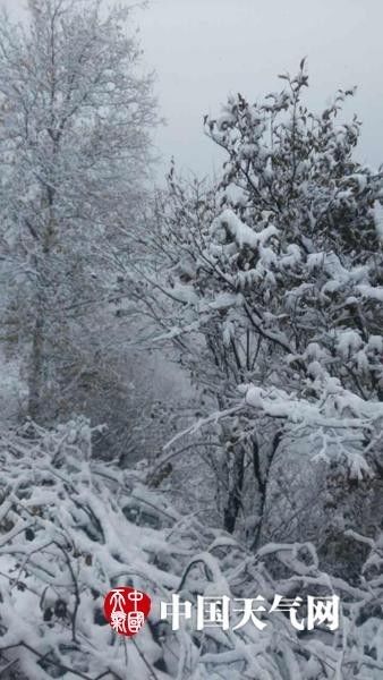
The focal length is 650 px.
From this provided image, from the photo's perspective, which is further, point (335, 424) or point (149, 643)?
point (335, 424)

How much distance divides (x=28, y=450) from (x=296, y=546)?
2.28 m

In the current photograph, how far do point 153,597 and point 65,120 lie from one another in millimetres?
9764

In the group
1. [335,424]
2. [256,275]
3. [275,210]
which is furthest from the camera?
[275,210]

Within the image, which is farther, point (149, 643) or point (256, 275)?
point (256, 275)

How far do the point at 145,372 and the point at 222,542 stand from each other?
10.6m

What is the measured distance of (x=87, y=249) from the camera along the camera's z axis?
36.0 feet

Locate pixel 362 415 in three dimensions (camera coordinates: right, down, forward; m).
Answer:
(1.04, 0.46, 3.98)

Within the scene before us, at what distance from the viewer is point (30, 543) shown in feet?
9.91

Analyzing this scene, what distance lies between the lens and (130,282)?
7.39 metres

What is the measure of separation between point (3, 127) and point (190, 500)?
6.90 meters

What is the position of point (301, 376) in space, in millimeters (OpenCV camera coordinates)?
(991, 330, 5848)

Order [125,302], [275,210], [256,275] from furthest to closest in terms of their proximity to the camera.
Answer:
[125,302] → [275,210] → [256,275]

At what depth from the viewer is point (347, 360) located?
5133mm

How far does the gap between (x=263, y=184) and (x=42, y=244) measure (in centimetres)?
570

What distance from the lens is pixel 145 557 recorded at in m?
3.57

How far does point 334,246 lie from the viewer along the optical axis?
5918mm

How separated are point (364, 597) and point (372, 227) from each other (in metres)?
3.03

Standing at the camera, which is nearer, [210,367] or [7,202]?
[210,367]

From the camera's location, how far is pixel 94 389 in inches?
455

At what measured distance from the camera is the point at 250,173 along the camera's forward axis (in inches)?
258

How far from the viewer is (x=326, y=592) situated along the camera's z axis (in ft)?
18.8

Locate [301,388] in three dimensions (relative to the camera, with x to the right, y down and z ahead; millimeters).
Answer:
(931, 406, 5488)
